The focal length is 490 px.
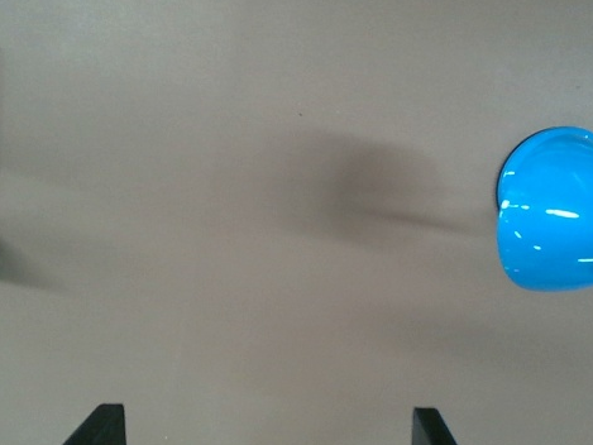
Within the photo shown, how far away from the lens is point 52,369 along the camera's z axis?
25.30 inches

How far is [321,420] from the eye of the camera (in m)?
0.65

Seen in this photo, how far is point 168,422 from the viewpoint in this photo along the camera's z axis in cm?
65.5

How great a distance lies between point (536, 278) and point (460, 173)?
243 millimetres

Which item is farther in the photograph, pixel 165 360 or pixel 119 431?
pixel 165 360

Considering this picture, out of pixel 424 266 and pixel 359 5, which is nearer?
pixel 359 5

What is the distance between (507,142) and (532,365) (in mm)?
291

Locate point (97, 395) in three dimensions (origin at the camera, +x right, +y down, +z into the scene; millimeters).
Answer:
(-266, 231, 649)

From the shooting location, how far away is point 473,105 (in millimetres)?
550

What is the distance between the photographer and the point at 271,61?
0.55 metres

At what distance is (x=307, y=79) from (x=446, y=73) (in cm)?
15.4

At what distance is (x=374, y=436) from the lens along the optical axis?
2.130 feet

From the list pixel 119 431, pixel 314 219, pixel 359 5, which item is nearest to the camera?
pixel 119 431

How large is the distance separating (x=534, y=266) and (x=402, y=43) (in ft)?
1.00

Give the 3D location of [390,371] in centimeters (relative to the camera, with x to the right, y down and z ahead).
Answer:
(12.2, 19.3, 62.7)

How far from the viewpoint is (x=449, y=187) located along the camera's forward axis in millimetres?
571

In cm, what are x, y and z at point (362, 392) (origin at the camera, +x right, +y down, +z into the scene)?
(8.7, 22.4, 63.5)

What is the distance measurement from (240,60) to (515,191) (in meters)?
0.33

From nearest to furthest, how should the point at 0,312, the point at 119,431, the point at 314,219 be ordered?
1. the point at 119,431
2. the point at 314,219
3. the point at 0,312

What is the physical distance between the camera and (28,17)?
545 millimetres

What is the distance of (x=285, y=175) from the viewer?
57.5cm

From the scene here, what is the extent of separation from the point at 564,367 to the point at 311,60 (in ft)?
1.64
